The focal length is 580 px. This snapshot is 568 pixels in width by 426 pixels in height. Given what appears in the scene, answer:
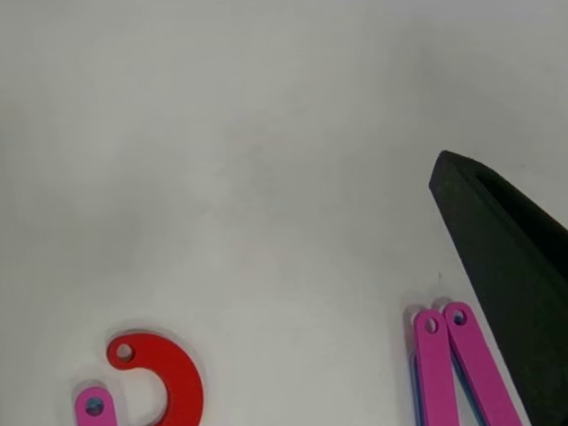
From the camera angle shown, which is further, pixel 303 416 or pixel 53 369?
pixel 303 416

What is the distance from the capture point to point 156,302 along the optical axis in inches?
12.47

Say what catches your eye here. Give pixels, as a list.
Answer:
- red half-ring (185,398)

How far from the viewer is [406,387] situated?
36.0cm

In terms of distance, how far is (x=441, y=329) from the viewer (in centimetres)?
36.5

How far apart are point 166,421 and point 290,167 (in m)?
0.17

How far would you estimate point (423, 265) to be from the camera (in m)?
0.38

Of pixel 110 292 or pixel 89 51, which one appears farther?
pixel 89 51

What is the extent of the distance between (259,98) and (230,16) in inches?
2.37

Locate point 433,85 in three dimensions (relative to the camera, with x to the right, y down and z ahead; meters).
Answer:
(0.099, -0.088, 0.421)

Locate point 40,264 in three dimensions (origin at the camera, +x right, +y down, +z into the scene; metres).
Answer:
(-0.132, 0.028, 0.297)

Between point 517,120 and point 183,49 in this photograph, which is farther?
point 517,120

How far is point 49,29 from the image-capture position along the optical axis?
33.2 cm

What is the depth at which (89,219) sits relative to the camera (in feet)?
1.03

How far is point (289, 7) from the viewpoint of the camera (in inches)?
15.59

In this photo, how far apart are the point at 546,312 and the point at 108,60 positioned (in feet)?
0.99

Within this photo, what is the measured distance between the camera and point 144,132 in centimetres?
33.7

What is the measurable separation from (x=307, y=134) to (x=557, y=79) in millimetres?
204
